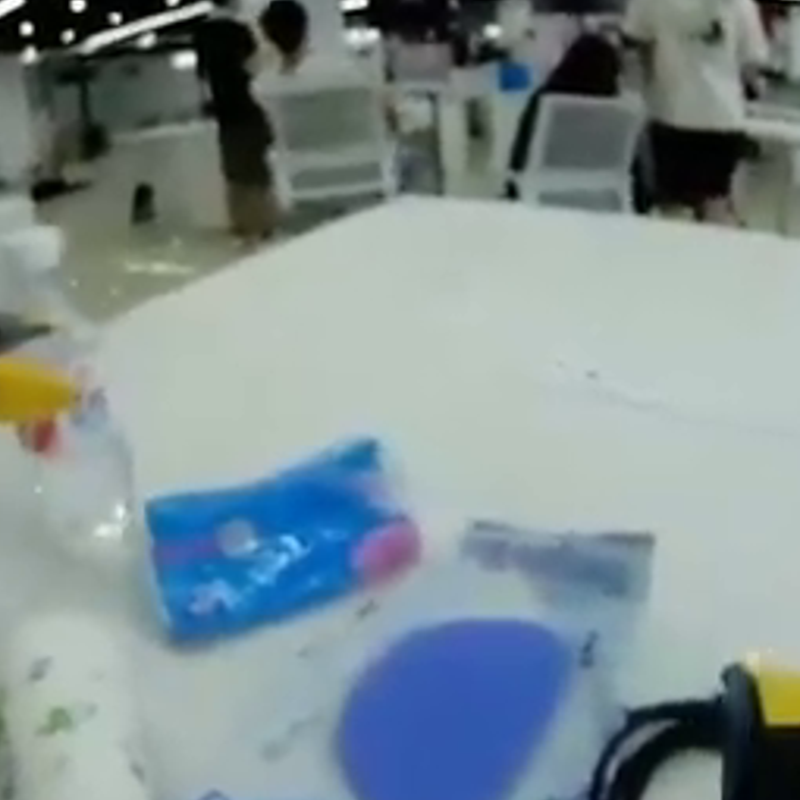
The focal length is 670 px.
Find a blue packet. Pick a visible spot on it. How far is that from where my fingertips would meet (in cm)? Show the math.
Where the fingertips would meet: pixel (389, 661), depth ≈ 12.8 cm
Blue packet: pixel (246, 556), depth ≈ 31.3 cm
Ahead = object depth - fingertip depth = 31.3 - 12.8 = 18.5 cm
Right of the fingertips ≈ -5.3 cm
Down from the fingertips ≈ 2.6 cm
Distance = √(ahead² + right² + down²) = √(18.5² + (-5.3)² + 2.6²) = 19.4 cm
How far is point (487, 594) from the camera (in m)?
0.284
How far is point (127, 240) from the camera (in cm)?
461.0
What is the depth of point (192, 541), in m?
0.310
